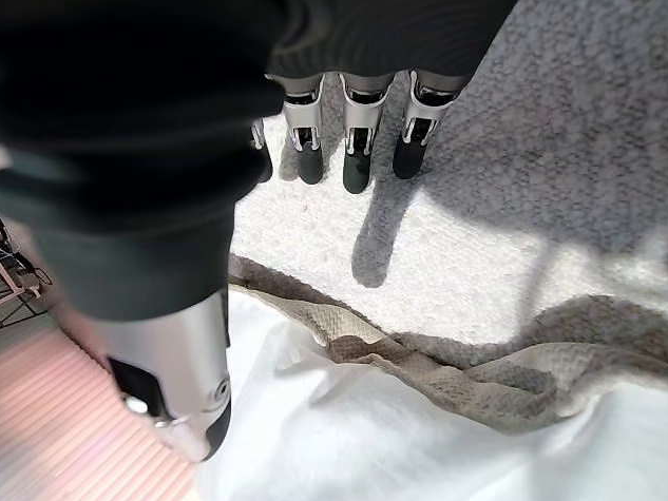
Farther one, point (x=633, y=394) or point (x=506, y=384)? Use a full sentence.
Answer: Between point (x=633, y=394) and point (x=506, y=384), the one lying at greater depth is point (x=506, y=384).
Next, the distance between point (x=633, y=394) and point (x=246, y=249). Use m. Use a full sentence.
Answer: A string stretched from point (x=633, y=394) to point (x=246, y=249) would measure 0.227 metres.
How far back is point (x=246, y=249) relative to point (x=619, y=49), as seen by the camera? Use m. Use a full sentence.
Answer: Relative to the camera, point (x=246, y=249) is deeper than point (x=619, y=49) by 0.151 metres.
